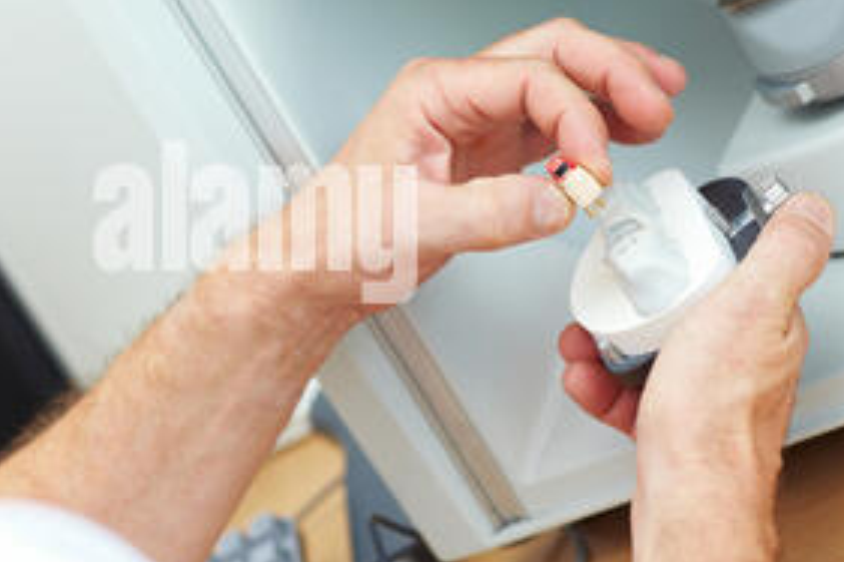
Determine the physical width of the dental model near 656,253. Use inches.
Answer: Just about 3.1 in.
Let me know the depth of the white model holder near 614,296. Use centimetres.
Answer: The depth is 90.7 cm.
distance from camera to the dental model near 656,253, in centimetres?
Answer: I'd say 88.6 cm.
